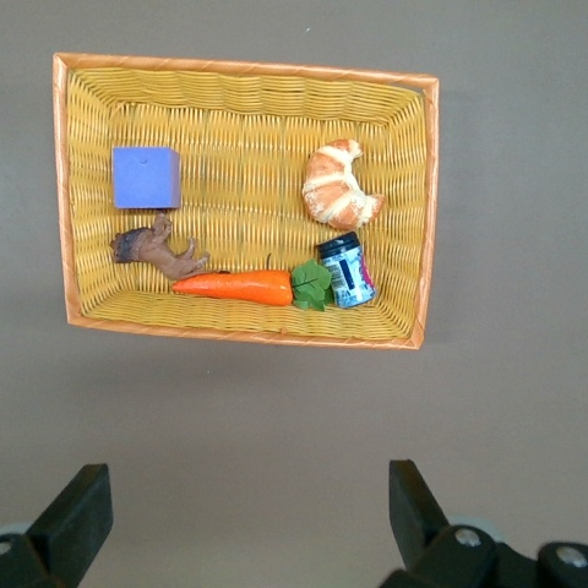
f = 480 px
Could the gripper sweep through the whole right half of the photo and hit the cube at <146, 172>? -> No.
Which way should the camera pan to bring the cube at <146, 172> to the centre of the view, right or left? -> Left.
